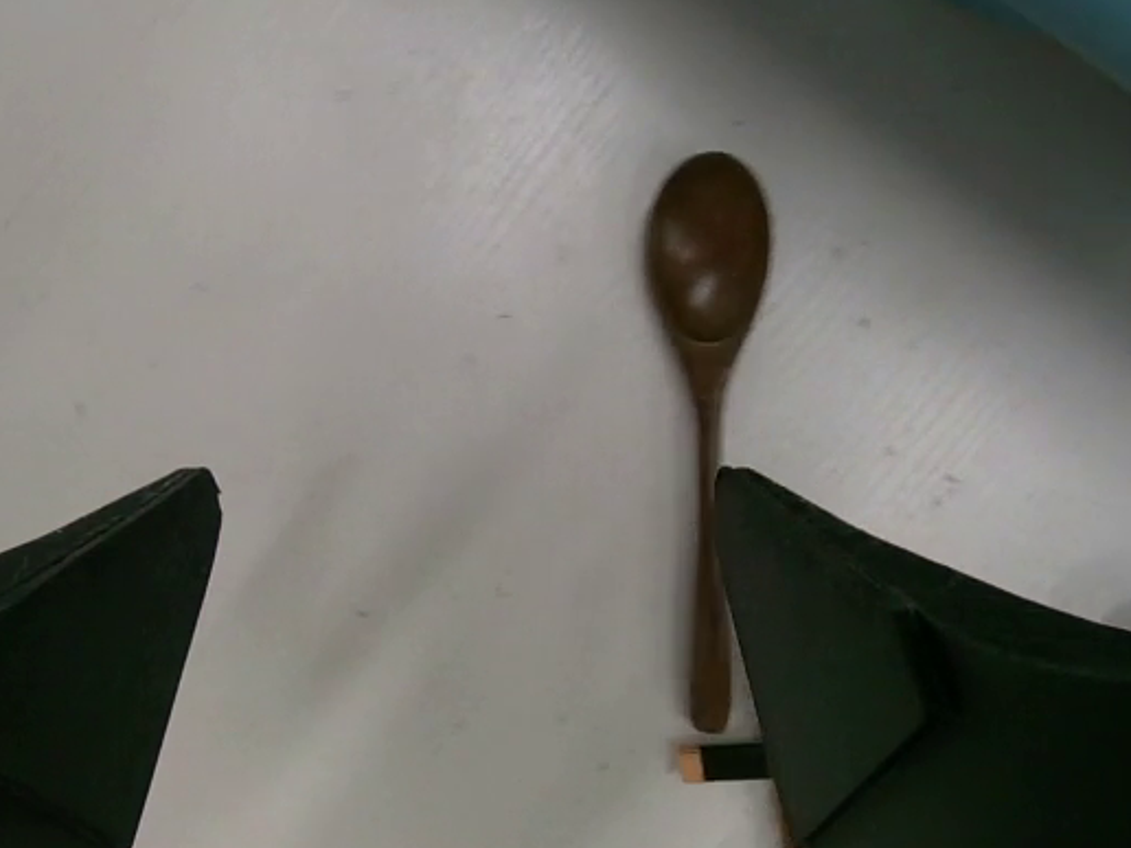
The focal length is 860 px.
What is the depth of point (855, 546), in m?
0.102
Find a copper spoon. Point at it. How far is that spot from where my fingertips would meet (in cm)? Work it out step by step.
Where the fingertips would meet: at (459, 487), depth ≈ 14.9 cm
Copper spoon: at (709, 222), depth ≈ 21.7 cm
Ahead = object depth - fingertip depth = 21.7 - 14.9 = 6.8 cm
Right of the fingertips ≈ 6.1 cm
Down from the fingertips ≈ -6.0 cm
Straight-line distance = √(ahead² + right² + down²) = √(6.8² + 6.1² + (-6.0)²) = 10.9 cm
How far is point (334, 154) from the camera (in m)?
0.232
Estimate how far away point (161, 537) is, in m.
0.124
